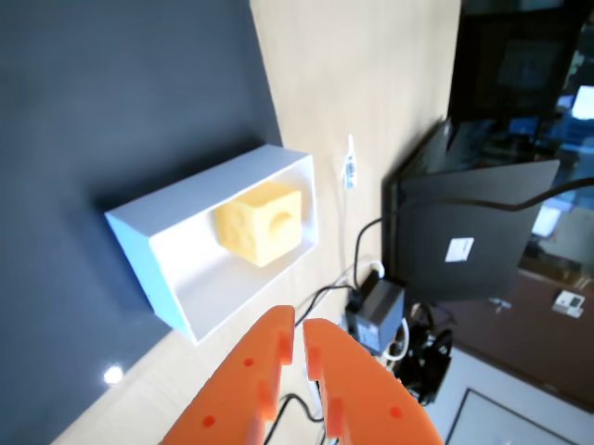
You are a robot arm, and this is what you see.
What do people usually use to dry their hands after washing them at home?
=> A towel
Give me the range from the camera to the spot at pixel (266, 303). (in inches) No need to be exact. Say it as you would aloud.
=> thirteen inches
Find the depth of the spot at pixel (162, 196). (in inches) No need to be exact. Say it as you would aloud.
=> eight inches
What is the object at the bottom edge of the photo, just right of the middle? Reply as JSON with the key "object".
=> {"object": "gripper fingers"}
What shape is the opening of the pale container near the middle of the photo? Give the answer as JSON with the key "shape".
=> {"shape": "rectangle"}
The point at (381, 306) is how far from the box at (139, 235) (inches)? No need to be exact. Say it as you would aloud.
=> sixteen inches
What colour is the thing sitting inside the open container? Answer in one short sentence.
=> It is yellow.
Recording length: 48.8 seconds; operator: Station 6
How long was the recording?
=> 48.8 seconds
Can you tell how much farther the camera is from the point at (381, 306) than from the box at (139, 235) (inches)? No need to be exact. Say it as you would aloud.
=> thirteen inches
